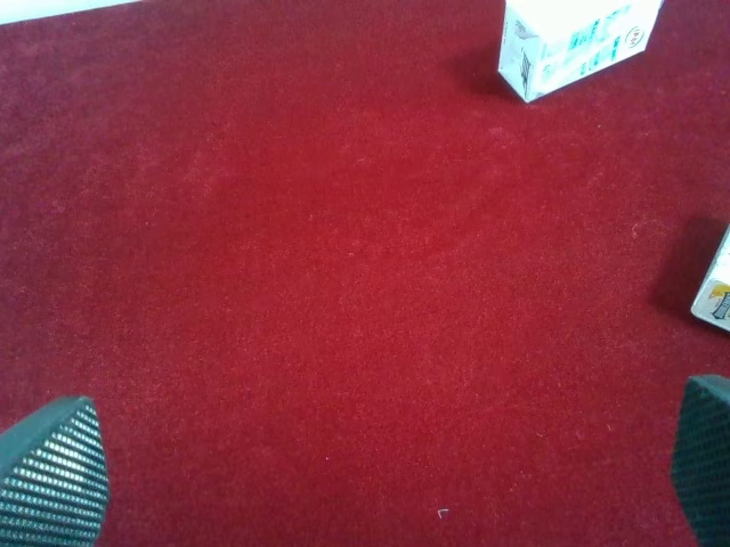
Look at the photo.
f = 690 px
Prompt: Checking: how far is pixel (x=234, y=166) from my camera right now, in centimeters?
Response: Its depth is about 49.7 cm.

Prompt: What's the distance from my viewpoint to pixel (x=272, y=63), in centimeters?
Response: Pixel (x=272, y=63) sits about 55.8 cm away.

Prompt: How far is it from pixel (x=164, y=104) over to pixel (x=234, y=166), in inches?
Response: I get 3.6 in.

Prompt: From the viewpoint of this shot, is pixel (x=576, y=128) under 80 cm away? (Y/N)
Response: Y

